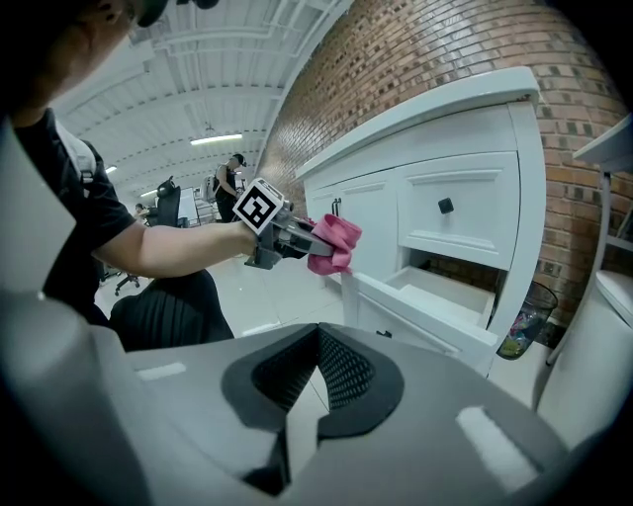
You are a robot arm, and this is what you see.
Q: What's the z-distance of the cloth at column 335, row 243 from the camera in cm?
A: About 25.9 cm.
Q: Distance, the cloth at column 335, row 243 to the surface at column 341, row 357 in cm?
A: About 20.0 cm.
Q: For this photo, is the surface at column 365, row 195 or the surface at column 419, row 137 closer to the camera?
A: It's the surface at column 419, row 137.
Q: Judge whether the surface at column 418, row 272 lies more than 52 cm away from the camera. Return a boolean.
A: False
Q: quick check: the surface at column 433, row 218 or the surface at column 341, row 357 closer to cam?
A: Going with the surface at column 341, row 357.
